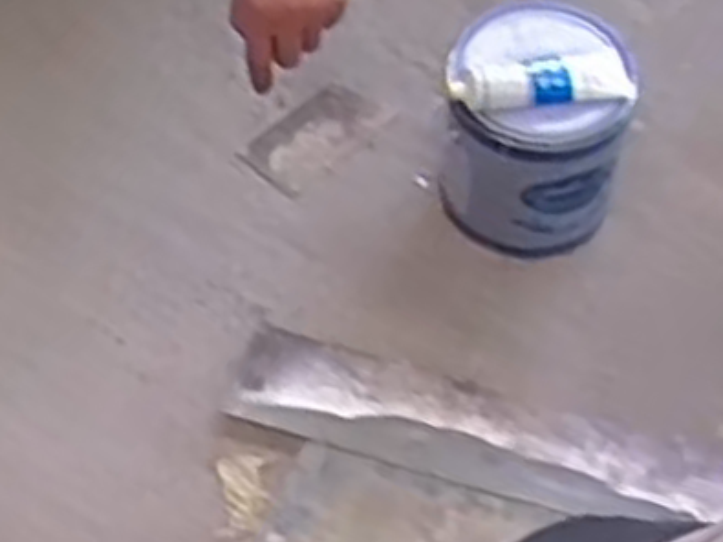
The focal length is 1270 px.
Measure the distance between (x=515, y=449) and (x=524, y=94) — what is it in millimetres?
289

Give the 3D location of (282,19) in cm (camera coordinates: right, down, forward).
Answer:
(-5.9, -18.9, 95.7)

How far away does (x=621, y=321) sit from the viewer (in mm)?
1095

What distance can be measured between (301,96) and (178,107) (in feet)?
0.39

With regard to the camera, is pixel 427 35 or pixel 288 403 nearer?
pixel 288 403

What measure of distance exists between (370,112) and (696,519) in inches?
19.63

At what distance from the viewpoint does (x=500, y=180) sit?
1.06 metres

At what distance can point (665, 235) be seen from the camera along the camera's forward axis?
46.21 inches

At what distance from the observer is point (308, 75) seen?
127.0 centimetres

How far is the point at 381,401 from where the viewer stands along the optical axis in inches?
41.30

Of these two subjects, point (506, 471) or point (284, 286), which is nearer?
point (506, 471)

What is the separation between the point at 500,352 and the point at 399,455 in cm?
12.2

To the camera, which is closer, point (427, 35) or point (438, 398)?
point (438, 398)

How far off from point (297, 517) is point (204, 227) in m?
0.30

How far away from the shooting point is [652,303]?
3.650ft

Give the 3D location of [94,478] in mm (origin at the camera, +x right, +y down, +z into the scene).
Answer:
(-209, 163, 1015)

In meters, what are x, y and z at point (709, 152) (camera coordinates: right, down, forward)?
(0.340, -0.115, 1.225)

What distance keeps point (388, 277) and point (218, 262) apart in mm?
151

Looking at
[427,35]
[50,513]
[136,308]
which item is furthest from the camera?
[427,35]

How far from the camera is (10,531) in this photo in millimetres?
994

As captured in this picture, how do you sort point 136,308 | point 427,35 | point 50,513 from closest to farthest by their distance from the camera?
point 50,513
point 136,308
point 427,35

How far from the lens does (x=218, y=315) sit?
1109 millimetres

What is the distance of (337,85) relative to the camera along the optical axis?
1281 millimetres
